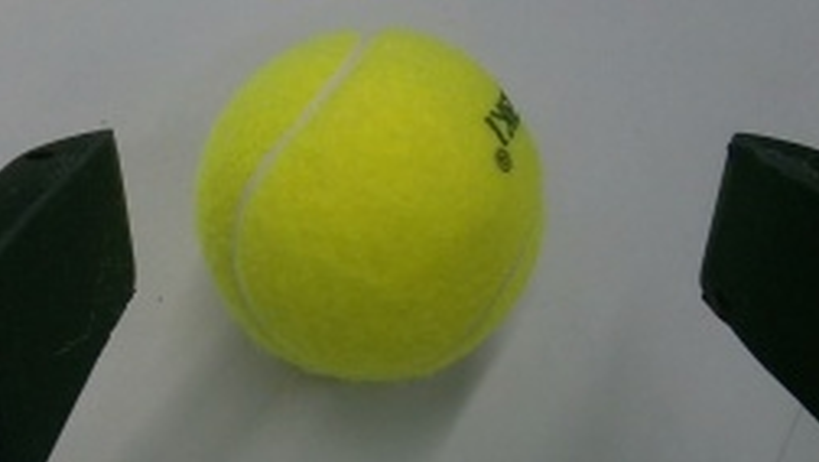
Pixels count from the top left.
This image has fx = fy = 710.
Question: teleop here, will the tennis ball at pixel [372, 206] fit between the pads at 8.8 cm open?
Answer: yes

Question: How far does the camera sit from the tennis ball at pixel [372, 206]? Tell me briefly.
Answer: The depth is 10.8 cm.

